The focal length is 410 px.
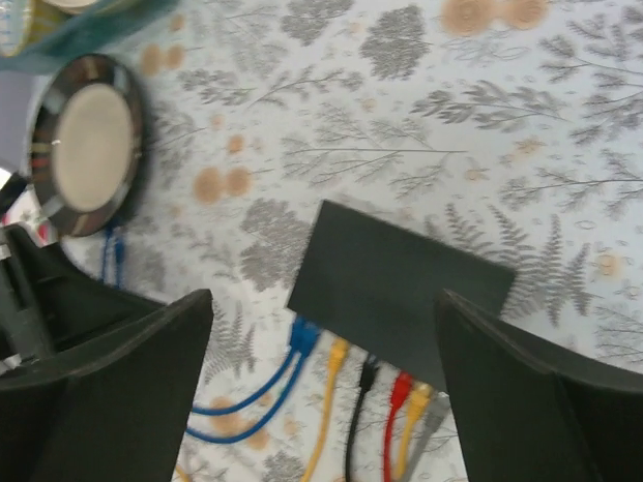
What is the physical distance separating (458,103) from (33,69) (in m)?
0.556

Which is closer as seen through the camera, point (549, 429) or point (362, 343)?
point (549, 429)

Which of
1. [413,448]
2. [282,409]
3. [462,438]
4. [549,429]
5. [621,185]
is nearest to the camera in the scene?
[549,429]

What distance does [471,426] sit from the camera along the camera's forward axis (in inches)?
4.39

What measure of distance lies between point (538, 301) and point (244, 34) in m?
0.365

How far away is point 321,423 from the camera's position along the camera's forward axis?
0.356m

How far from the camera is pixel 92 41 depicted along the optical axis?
498 mm

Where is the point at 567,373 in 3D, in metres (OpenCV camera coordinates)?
(0.046, 0.025, 0.074)

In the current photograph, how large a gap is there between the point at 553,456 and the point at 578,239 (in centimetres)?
24.2

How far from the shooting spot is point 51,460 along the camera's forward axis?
2.57 inches

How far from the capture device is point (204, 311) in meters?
0.142

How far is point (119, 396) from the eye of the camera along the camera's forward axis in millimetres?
85

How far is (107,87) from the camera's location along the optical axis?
49.2cm

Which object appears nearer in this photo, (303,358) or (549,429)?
(549,429)

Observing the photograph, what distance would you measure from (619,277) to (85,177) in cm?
56.5

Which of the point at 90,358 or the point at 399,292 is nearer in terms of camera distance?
the point at 90,358

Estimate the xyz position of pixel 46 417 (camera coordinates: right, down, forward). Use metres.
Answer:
(-0.043, 0.028, 0.063)

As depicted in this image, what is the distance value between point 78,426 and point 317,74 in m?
0.354

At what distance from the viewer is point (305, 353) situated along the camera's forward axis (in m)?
0.351

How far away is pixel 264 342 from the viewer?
15.26 inches

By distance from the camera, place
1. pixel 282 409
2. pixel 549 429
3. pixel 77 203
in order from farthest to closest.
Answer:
pixel 77 203, pixel 282 409, pixel 549 429

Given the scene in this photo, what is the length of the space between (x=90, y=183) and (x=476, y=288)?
1.544 feet

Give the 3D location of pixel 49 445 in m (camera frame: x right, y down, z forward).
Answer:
(-0.043, 0.032, 0.064)
